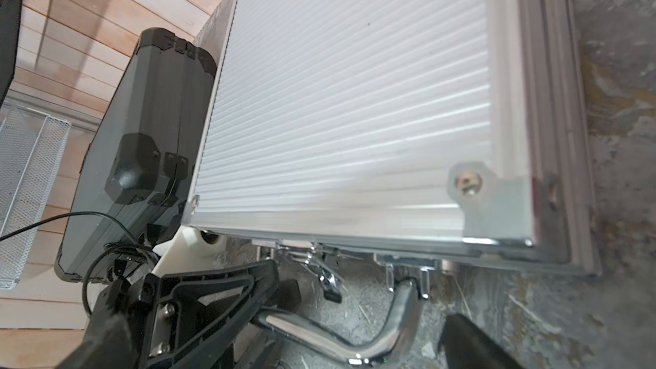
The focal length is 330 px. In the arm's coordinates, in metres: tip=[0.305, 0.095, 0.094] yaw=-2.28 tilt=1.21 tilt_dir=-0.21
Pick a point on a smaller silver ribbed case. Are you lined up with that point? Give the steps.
Smaller silver ribbed case: pixel (346, 72)
Spot straight below the gripper: (397, 337)
Gap right in the picture ~ 0.015 m (measured parallel to the ground, though from here the point appears left of the landing spot)
Gap up in the picture ~ 0.092 m
Picture right, in the arm's axes = (cos(yaw), sin(yaw)) = (cos(-2.28), sin(-2.28)) = (-0.651, -0.759)
Picture up, in the arm's axes = (-sin(yaw), cos(yaw)) = (0.759, -0.651)
Move = gap right * picture right + gap up * picture up = 0.015 * (-0.651, -0.759) + 0.092 * (0.759, -0.651) = (0.060, -0.071) m
Goal = tip + move = (0.305, 0.095) + (0.060, -0.071) = (0.365, 0.024) m
Length of the move = sqrt(0.060**2 + (-0.071)**2) = 0.093 m
Lined up (within 0.02 m)? 0.093 >= 0.02, so no
